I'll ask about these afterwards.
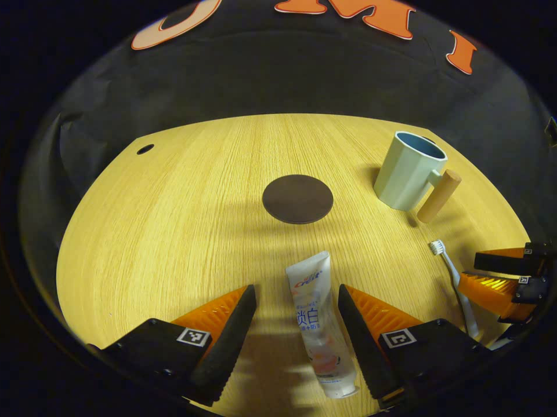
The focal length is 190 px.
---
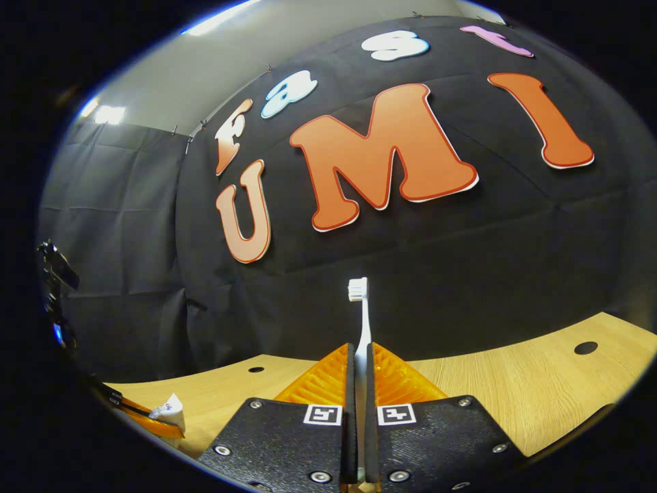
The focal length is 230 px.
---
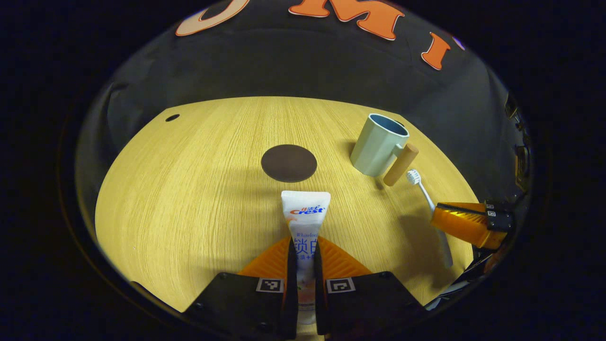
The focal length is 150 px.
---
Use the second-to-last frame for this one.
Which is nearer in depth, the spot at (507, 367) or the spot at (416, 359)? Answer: the spot at (507, 367)
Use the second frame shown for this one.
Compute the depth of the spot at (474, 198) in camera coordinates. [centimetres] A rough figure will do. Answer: 33 cm
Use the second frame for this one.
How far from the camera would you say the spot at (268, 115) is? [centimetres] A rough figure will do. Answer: 62 cm
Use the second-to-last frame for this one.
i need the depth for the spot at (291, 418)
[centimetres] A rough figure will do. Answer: 6 cm
